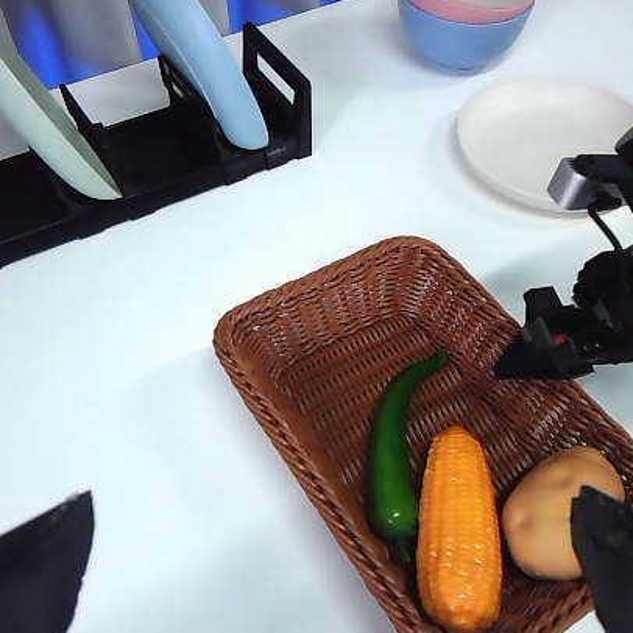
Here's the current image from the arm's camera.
1. How much should the claw move across and up or down to aim at the corn seen at (459, 524)? In cm, please. A rough figure will do. Tell me briefly.
Just 7cm to the right and 16cm down.
2. How far must I push the gripper forward so the fingertips line up with the corn seen at (459, 524)? In cm, please. A rough figure will do. Tell me briefly.
Something like 25cm.
